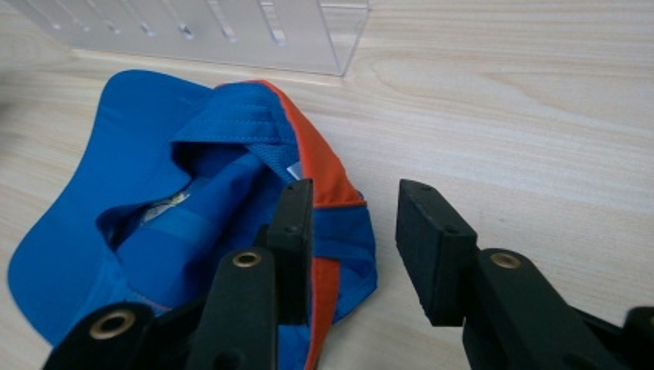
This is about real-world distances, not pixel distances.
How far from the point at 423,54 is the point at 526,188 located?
4.13 inches

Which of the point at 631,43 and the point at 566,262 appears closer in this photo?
the point at 566,262

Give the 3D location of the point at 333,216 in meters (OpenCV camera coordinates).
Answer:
(0.003, 0.013, 0.140)

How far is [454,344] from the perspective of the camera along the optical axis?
0.15 metres

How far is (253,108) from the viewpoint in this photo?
178 millimetres

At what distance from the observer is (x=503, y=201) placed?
6.59 inches

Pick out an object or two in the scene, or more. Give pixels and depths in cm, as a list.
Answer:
- cap (155,193): 22.1 cm

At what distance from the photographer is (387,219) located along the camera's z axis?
0.591 feet

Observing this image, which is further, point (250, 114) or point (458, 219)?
point (250, 114)

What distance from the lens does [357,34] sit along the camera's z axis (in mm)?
234

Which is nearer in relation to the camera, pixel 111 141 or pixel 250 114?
pixel 250 114

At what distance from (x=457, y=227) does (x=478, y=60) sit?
6.48 inches

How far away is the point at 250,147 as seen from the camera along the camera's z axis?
0.602ft

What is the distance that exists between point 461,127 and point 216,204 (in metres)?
0.14

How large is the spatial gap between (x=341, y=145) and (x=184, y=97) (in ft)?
0.43

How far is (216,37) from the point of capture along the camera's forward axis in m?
0.23

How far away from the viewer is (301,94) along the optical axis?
229 mm

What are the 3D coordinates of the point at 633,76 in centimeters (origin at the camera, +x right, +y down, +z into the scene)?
(15.9, -5.6, 17.3)
